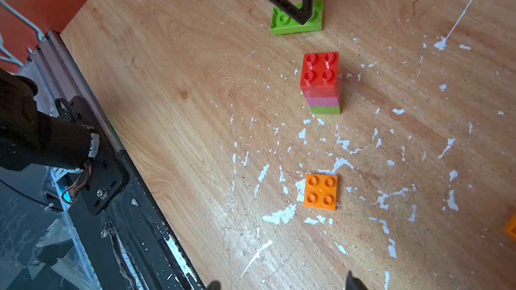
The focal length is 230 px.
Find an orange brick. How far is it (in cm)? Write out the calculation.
Location: (320, 185)
Edge pixels: (305, 191), (336, 193)
Apparent size = sqrt((336 - 305)^2 + (193 - 191)^2) = 31 px
Actual size ≈ 3.1 cm
Distance from the camera = focal length * actual size / apparent size = 230 * 3.1 / 31 = 23.0 cm
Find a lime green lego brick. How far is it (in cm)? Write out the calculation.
Location: (315, 109)
Edge pixels: (310, 110), (340, 110)
Apparent size = 340 - 310 = 30 px
Actual size ≈ 3.2 cm
Distance from the camera = focal length * actual size / apparent size = 230 * 3.2 / 30 = 24.5 cm
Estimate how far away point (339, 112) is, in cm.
25.0
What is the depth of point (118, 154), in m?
0.346
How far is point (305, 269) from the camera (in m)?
0.232
